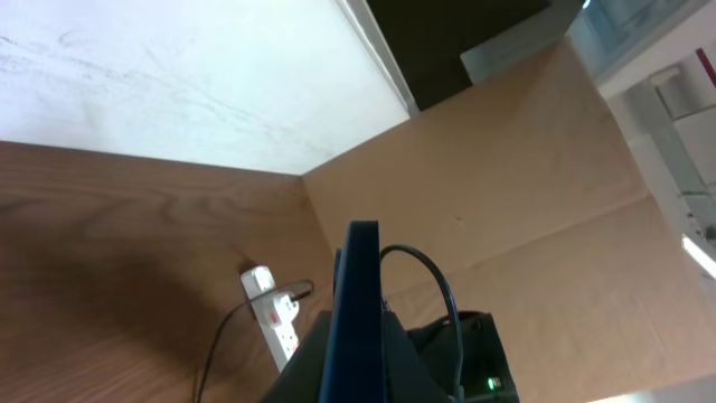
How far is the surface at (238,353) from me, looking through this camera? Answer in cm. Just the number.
55
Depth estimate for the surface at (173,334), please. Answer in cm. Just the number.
45
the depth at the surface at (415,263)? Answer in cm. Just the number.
96
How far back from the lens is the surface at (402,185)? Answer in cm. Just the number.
98
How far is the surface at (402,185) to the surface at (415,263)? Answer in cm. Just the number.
21
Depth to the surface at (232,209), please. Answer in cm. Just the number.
69
